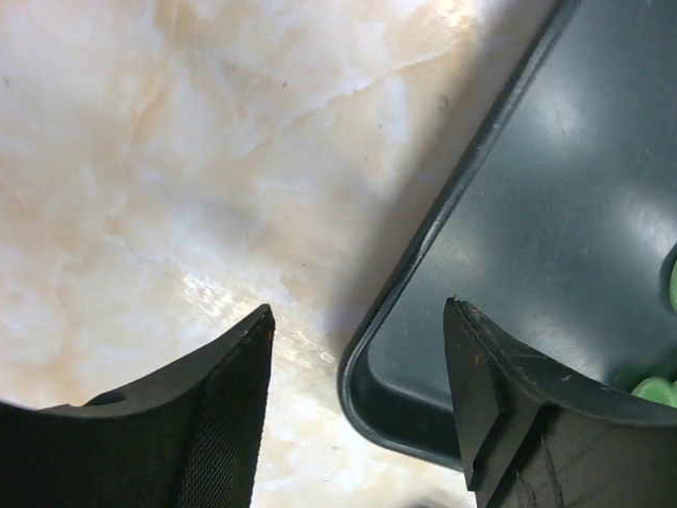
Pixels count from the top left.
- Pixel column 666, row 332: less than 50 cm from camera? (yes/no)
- Yes
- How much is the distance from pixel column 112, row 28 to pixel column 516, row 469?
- 16.7 cm
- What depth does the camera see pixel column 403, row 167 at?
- 17.6 cm
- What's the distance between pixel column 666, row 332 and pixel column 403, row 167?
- 17.1 cm
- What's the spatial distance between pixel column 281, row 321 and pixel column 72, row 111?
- 10.6 cm
